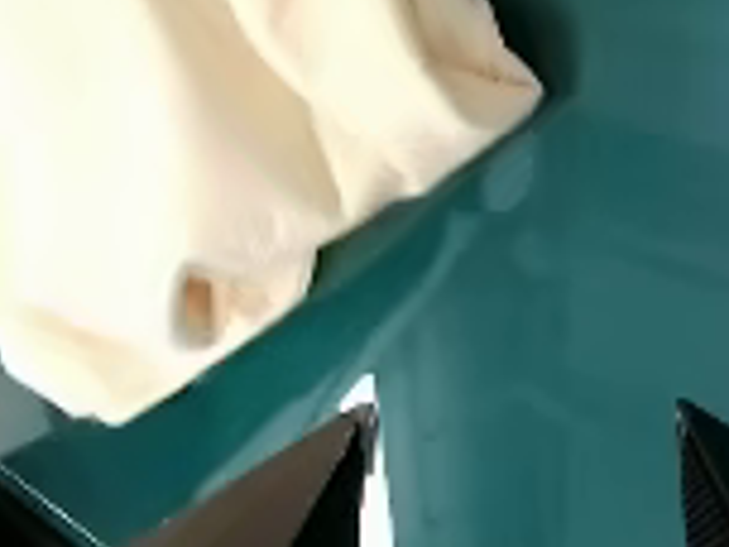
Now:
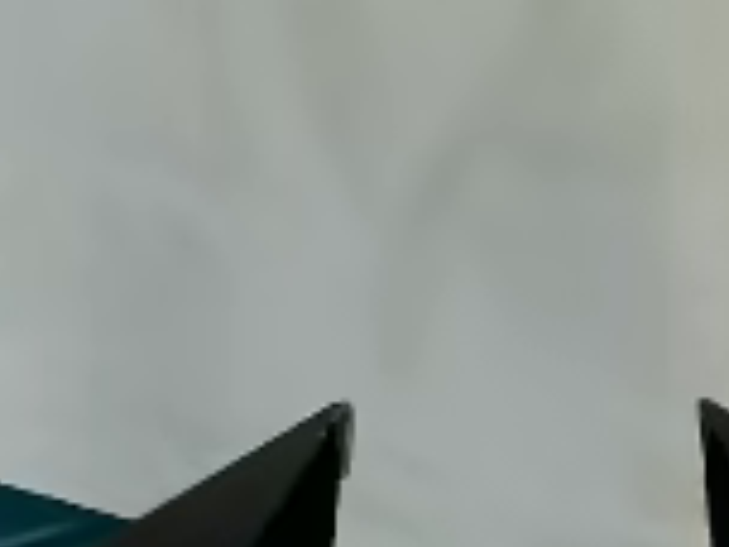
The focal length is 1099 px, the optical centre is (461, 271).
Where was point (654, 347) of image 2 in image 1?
out of view
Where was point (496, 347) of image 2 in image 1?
out of view
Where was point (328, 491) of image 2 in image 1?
on the gripper
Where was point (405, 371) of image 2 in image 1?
out of view
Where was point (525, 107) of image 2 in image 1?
out of view
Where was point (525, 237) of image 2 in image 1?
out of view
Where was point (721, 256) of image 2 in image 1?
out of view
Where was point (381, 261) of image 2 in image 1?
out of view
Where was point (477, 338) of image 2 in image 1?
out of view
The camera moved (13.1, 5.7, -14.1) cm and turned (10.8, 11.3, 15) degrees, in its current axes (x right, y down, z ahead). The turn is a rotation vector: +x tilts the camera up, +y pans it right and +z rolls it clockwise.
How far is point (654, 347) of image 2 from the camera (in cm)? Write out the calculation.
In image 1: out of view, so can't triangulate
Estimated depth ~ 28.5 cm
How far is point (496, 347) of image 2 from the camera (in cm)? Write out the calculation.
In image 1: out of view, so can't triangulate
Estimated depth ~ 30.5 cm
